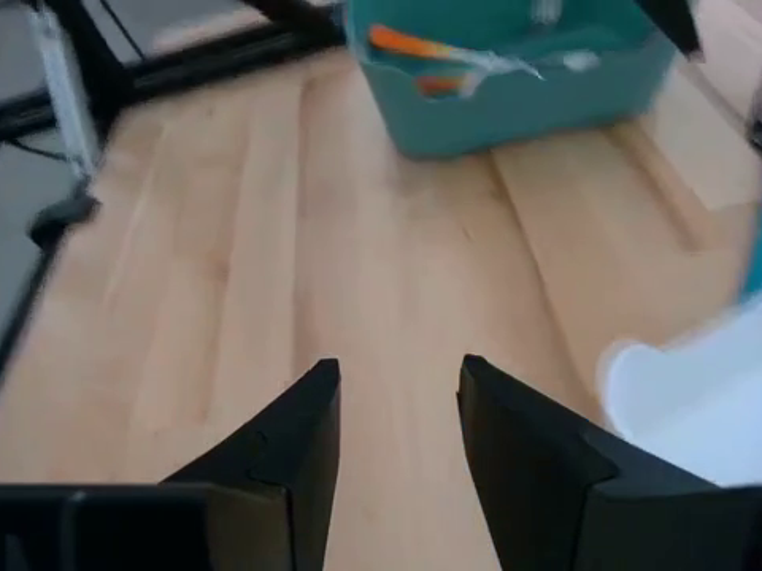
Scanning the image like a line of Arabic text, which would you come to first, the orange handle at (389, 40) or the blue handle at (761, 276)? the blue handle
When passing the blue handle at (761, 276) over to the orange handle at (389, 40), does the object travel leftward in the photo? yes
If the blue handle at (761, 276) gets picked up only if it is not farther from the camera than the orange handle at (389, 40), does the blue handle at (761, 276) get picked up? yes
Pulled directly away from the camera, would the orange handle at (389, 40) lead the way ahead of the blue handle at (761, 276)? yes
